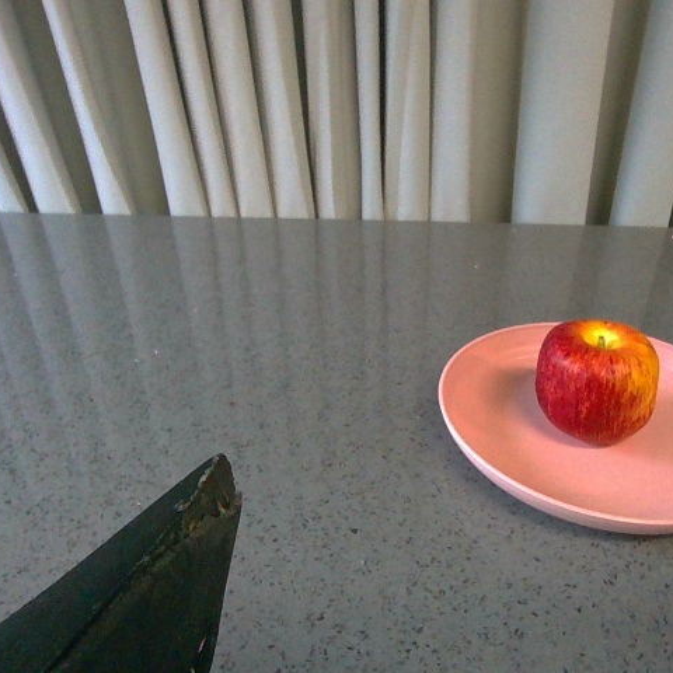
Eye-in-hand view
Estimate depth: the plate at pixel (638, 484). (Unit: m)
approximately 0.310 metres
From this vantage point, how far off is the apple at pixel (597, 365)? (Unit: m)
approximately 0.304 metres
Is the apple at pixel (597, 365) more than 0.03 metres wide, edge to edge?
yes
